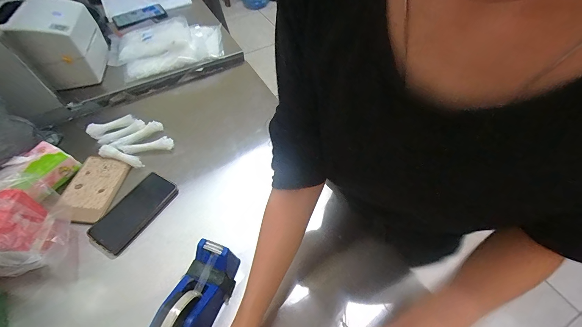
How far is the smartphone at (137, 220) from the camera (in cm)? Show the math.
Opposite edges: (165, 179), (97, 248)
Actual span across the view ≈ 19.5 cm
Span in the image = √((165 - 97)² + (248 - 179)²) = 97 px
Focal length ≈ 270 px
Distance from the camera = focal length · actual span / span in the image = 270 · 19.5 / 97 = 54.3 cm
